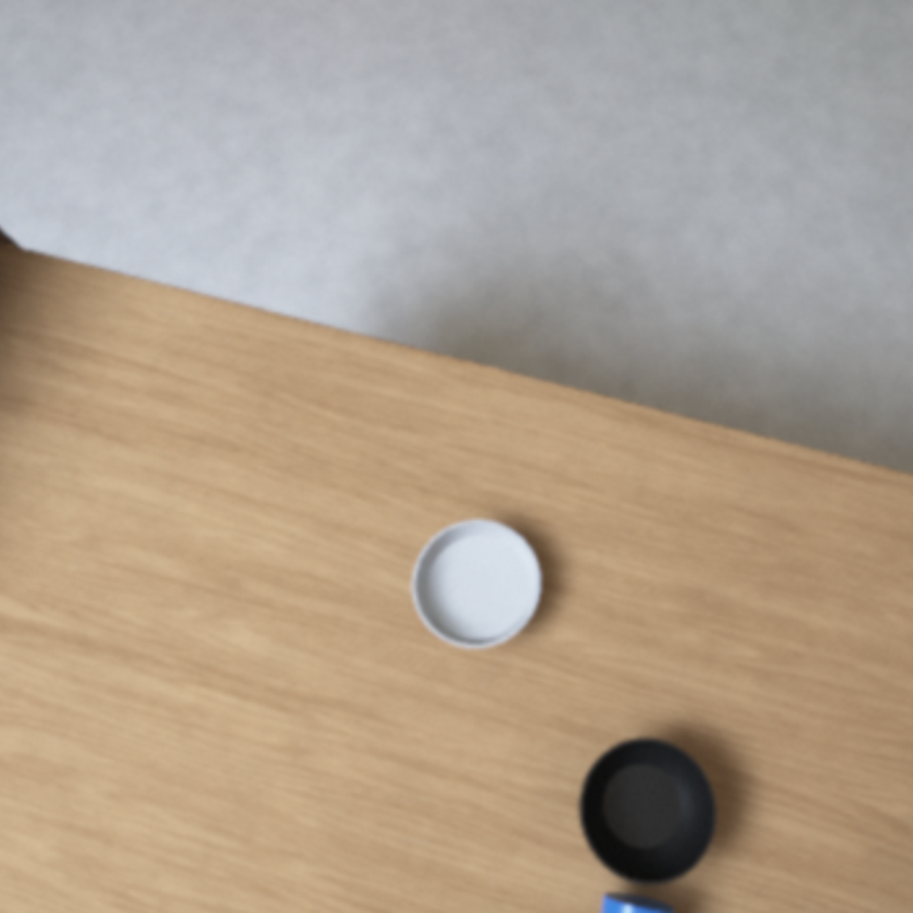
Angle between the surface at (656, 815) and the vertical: 90°
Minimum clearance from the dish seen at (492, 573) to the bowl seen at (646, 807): 11 centimetres
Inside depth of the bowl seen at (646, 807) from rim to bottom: 4 centimetres
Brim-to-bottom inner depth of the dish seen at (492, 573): 2 centimetres
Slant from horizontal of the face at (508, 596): 0°
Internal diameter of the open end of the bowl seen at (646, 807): 9 centimetres
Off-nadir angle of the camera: 19°
